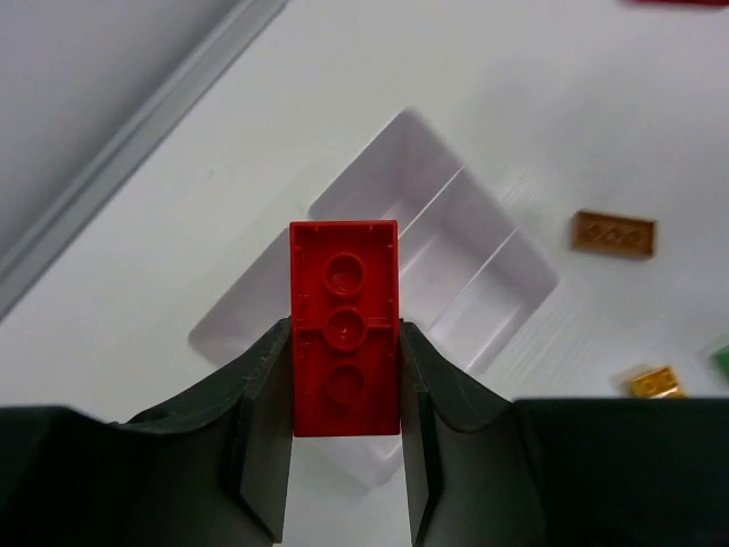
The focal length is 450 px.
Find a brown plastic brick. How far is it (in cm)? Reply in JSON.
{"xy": [598, 233], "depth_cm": 36.9}
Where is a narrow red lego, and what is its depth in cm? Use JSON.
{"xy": [345, 313], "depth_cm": 13.2}
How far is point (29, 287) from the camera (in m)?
0.402
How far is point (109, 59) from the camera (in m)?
0.392
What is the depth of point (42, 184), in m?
0.415
